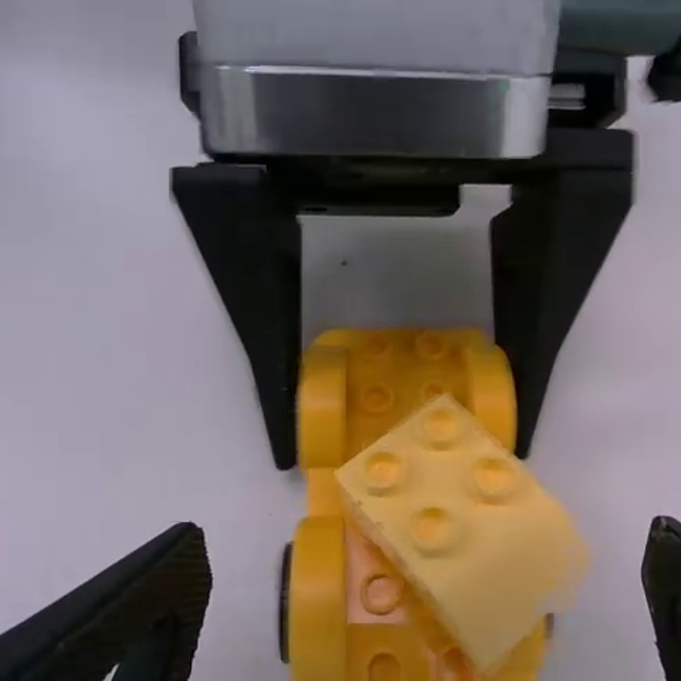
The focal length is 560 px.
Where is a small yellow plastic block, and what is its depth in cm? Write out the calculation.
Pixel: (485, 546)
Edges: (388, 431), (542, 616)
Apparent size = sqrt((542 - 388)**2 + (616 - 431)**2) = 241 px
Actual size ~ 4.9 cm
Distance from the camera = focal length * actual size / apparent size = 560 * 4.9 / 241 = 11.4 cm
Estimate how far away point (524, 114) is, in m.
0.07
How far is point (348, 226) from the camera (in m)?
0.21
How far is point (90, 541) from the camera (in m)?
0.15
